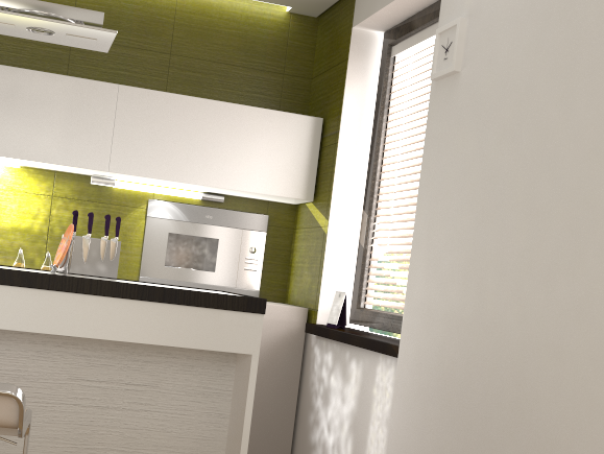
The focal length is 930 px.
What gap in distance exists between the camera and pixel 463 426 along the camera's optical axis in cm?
281

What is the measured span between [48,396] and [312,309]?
178 cm

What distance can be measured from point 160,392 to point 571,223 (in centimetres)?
156

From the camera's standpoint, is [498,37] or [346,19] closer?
[498,37]

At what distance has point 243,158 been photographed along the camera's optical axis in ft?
15.4

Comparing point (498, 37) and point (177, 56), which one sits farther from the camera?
point (177, 56)

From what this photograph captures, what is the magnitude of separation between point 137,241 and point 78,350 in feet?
5.61

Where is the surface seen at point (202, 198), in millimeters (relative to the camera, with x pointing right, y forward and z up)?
(-529, 4922, 150)

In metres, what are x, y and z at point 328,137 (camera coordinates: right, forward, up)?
(0.13, 4.76, 0.45)

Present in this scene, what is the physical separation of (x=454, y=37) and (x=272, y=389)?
209 cm

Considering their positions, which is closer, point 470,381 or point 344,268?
point 470,381

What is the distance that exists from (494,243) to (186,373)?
1.20 meters

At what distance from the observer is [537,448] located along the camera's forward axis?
2427mm

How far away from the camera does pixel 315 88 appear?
16.6 feet

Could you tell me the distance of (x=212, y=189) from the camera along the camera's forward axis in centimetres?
476

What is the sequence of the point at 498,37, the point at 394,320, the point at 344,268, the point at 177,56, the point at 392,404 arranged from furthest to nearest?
1. the point at 177,56
2. the point at 344,268
3. the point at 394,320
4. the point at 392,404
5. the point at 498,37

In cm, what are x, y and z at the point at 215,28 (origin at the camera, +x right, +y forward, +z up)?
(-47, 500, 106)

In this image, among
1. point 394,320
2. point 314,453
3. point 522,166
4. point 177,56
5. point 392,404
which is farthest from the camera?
point 177,56

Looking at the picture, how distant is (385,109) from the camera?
4568 mm

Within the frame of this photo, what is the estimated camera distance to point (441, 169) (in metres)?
3.20

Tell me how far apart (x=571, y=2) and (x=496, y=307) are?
0.86 meters

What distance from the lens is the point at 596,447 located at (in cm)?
221

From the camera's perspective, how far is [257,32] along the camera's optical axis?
507 cm
